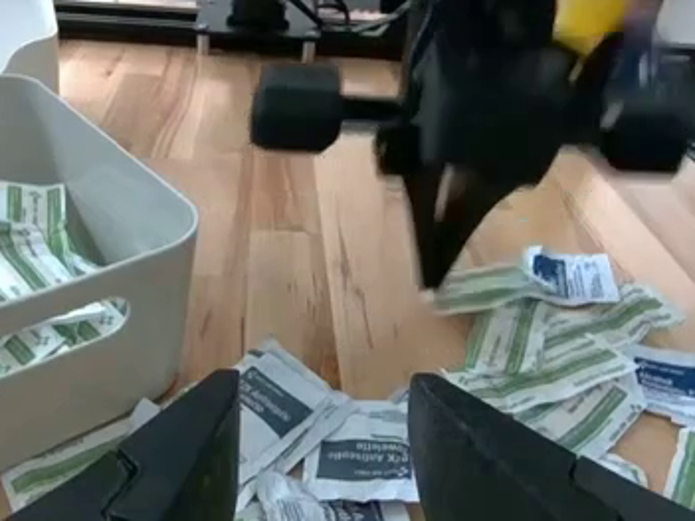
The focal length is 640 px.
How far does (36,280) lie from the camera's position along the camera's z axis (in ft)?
0.926

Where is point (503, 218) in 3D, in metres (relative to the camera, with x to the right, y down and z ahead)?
(0.101, -0.027, 0.436)

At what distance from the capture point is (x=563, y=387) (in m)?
0.311

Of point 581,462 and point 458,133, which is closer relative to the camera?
point 581,462

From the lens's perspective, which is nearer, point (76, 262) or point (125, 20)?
point (76, 262)

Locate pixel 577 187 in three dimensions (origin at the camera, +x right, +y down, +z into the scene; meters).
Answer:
(0.163, -0.052, 0.485)

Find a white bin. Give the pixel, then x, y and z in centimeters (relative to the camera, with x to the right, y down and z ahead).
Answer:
(38, 397), at (-11.0, 4.9, 21.6)

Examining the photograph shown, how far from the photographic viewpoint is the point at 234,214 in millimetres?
404

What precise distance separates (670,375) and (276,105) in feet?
0.753

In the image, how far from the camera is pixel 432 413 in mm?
95

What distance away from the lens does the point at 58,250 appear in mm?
302

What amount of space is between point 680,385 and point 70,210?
0.320 meters

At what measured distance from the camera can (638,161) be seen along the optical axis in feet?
0.946

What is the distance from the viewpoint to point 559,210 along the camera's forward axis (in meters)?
0.452

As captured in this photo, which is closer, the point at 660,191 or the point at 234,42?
the point at 660,191

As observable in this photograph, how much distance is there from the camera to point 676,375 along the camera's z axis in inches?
12.89

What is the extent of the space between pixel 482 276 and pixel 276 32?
372 millimetres

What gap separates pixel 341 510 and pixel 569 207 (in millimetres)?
300
